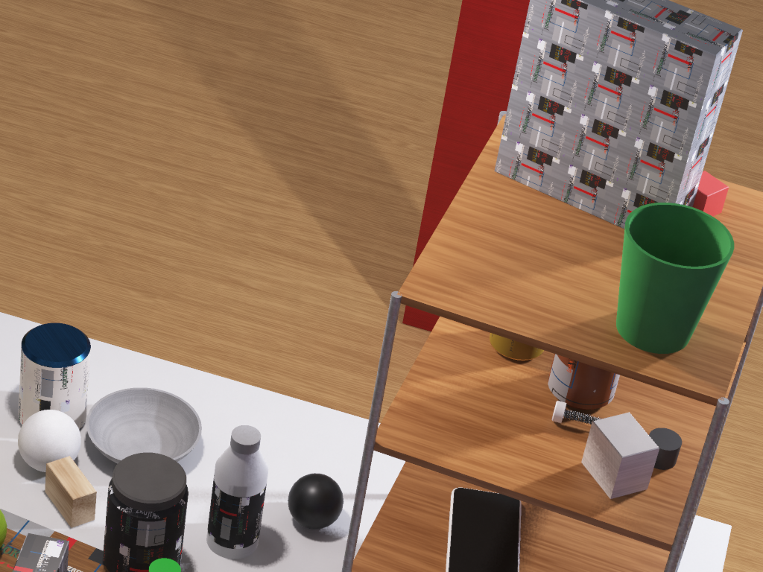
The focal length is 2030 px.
For this image, determine the depth of the cup at [663, 287].
1.61 m.

the camera and the ball at [48, 439] less than 1.4 m apart?
No.

Give the depth of the box at [615, 103] relative to the camera.
1.74 m.

At what distance from the camera does the surface at [57, 475] appear?
2.12 m.

